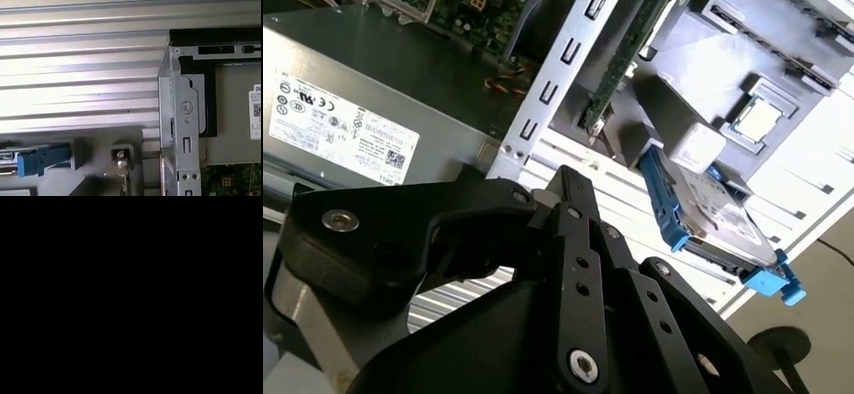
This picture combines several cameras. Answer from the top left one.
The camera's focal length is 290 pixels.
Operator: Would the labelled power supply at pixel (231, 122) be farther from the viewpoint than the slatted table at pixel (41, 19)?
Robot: No.
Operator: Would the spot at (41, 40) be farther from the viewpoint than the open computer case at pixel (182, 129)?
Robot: Yes.
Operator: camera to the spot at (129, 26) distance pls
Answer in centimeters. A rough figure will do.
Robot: 39
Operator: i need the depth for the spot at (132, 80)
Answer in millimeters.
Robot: 383
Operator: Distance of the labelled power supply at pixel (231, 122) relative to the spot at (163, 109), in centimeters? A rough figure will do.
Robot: 15
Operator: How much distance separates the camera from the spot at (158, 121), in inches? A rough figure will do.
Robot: 15
